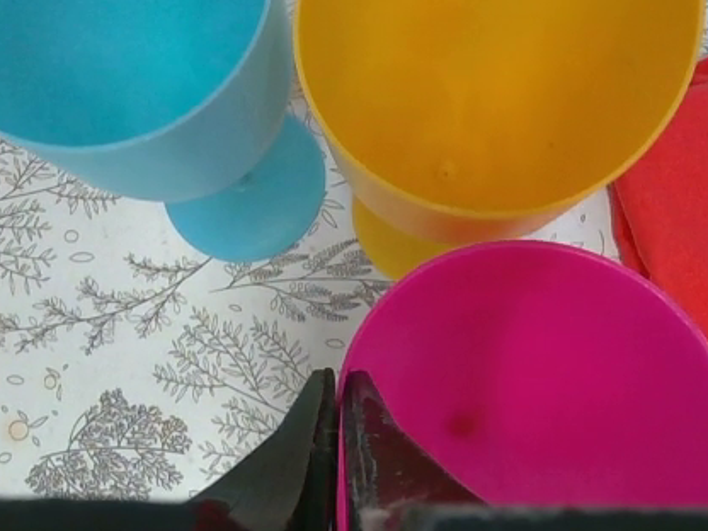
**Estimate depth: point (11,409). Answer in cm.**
about 29.5 cm

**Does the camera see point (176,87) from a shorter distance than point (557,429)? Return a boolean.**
false

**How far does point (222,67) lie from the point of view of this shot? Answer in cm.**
about 23.1 cm

